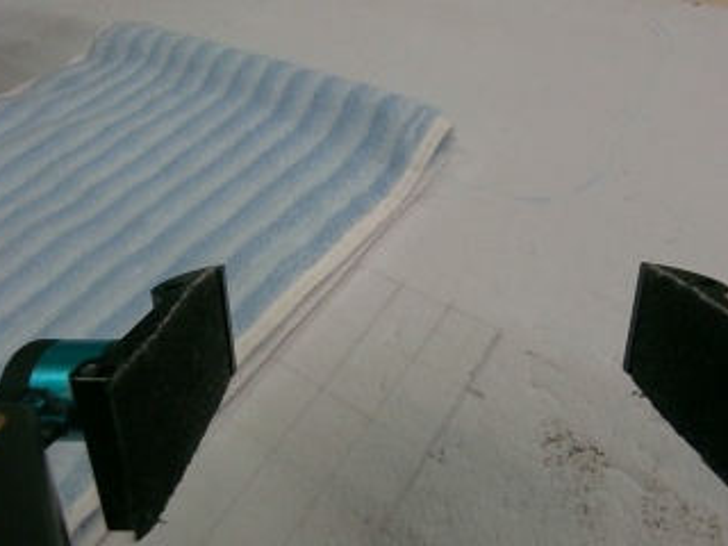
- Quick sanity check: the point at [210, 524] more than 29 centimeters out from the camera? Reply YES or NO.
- NO
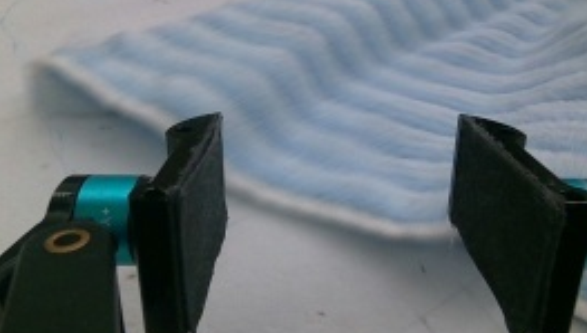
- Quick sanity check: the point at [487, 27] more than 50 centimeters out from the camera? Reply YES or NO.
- NO
